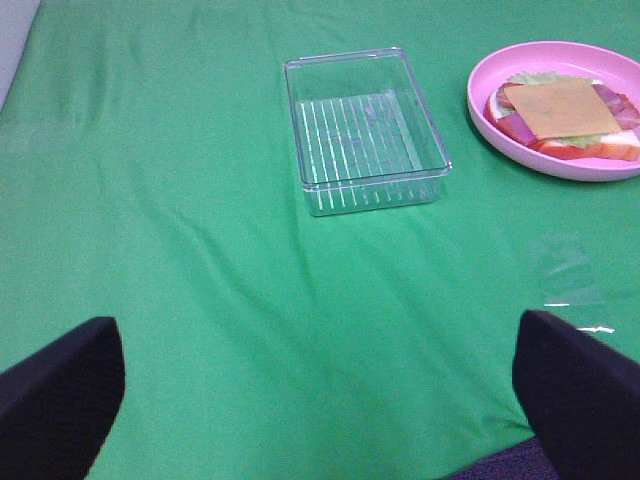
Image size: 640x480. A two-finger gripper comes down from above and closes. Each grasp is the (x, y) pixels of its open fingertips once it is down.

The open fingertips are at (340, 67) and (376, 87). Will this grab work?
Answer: No

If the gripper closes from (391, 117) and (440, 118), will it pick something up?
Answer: Yes

